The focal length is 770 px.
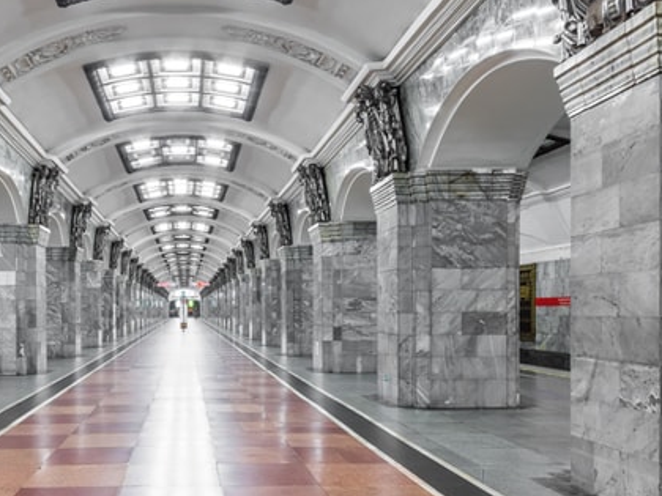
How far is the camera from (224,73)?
1544 centimetres

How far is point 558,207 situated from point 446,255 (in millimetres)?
6411

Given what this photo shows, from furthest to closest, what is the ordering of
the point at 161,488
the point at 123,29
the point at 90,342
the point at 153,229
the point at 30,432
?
the point at 153,229 > the point at 90,342 > the point at 123,29 > the point at 30,432 > the point at 161,488

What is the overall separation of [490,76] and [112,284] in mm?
23285

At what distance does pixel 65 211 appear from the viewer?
788 inches

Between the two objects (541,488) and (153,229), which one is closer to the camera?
(541,488)

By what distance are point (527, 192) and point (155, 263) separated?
40.8 m

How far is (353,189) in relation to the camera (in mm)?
15867

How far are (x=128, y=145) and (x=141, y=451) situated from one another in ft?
48.6

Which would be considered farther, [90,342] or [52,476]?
[90,342]

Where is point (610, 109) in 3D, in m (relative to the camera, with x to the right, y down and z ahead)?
(1.89, -0.99, 6.16)

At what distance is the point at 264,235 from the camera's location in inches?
1059

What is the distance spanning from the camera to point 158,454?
23.7 feet

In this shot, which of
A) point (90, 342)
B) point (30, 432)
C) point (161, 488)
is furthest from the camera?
point (90, 342)

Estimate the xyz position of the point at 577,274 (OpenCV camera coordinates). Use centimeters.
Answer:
(178, 21, 652)

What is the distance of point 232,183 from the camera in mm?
25090

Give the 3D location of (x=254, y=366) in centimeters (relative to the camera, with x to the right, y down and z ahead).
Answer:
(-196, 280, 1824)

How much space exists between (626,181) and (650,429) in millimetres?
1680

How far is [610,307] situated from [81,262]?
59.8 feet

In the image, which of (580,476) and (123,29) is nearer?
(580,476)

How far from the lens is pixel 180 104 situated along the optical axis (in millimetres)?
17091

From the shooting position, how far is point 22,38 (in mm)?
10984

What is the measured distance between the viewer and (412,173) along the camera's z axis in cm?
1139
